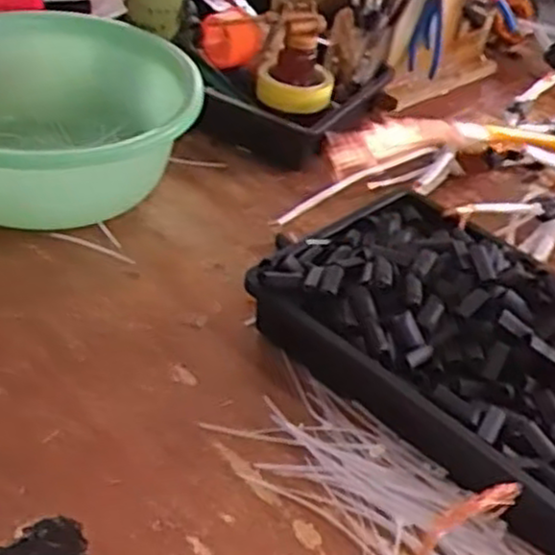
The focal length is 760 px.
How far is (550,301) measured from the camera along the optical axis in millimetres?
625

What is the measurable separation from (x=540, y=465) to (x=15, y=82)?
62.8 cm

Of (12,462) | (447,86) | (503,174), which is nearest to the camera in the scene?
(12,462)

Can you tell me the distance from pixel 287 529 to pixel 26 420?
0.692 ft

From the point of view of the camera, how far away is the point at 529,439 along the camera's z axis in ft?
1.876

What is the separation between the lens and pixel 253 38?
0.936m

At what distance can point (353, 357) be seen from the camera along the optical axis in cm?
59.8

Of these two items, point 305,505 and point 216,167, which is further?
point 216,167

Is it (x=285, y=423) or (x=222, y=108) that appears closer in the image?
(x=285, y=423)

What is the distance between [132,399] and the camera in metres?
0.595

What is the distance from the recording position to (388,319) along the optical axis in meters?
0.605

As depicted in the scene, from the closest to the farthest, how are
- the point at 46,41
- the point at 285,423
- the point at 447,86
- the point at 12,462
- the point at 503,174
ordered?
1. the point at 12,462
2. the point at 285,423
3. the point at 46,41
4. the point at 503,174
5. the point at 447,86

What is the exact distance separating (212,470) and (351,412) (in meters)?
0.127

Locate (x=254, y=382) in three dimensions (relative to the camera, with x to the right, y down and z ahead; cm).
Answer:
(-1.9, 8.8, 63.0)

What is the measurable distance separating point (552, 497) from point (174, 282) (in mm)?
373

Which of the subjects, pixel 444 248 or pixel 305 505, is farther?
pixel 444 248

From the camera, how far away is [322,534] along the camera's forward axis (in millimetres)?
532

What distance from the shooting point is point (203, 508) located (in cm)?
53.0

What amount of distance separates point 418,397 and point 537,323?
12.6 centimetres

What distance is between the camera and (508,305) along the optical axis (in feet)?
2.014

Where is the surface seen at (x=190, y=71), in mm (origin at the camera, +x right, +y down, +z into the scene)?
(-94, -222, 815)

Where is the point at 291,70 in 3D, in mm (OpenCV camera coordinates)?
(17, -252, 925)

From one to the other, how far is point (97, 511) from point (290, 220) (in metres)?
0.358
